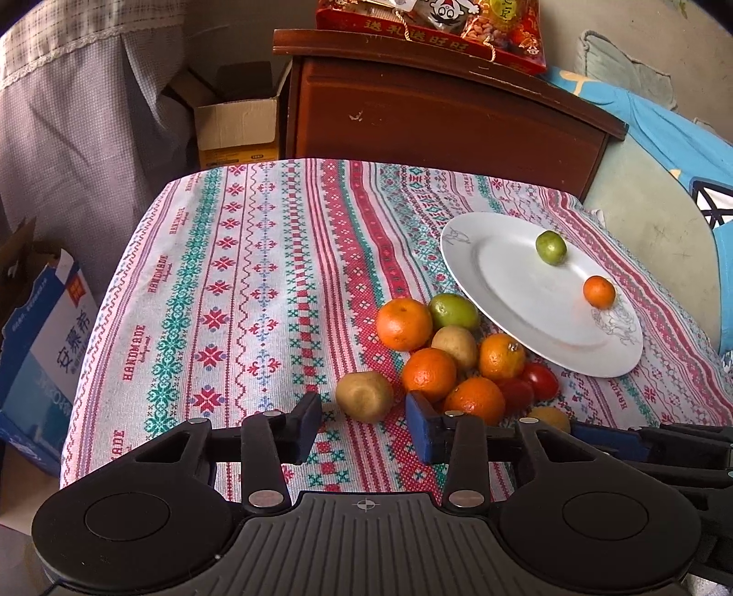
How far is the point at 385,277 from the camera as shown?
0.25 metres

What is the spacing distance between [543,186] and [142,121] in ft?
1.86

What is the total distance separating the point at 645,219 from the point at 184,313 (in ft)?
1.79

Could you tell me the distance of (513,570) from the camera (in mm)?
40

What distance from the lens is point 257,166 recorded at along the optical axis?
31.8cm

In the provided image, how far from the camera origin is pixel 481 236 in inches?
11.67

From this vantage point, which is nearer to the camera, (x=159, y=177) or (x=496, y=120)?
(x=496, y=120)

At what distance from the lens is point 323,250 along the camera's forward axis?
10.32 inches

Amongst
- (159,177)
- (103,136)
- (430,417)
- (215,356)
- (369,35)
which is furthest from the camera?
(159,177)

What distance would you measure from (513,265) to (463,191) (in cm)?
14.7

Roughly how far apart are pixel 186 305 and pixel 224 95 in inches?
25.25

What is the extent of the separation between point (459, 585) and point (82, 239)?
0.55m

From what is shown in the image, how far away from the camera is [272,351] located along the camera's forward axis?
183 millimetres

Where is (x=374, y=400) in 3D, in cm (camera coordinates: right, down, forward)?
(0.3, 3.9, 15.5)

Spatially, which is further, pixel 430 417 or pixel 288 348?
pixel 288 348

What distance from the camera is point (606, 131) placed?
0.35 m

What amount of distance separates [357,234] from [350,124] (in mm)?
152

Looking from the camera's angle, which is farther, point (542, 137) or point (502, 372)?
point (542, 137)

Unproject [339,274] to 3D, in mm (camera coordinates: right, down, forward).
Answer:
(-20, -29, 238)

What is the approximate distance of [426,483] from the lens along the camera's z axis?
0.486ft

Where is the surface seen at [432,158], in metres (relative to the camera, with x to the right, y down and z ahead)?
(0.079, -0.192, 0.378)

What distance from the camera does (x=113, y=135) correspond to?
0.30 meters

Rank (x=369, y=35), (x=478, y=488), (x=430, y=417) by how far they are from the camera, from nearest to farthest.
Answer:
1. (x=478, y=488)
2. (x=430, y=417)
3. (x=369, y=35)
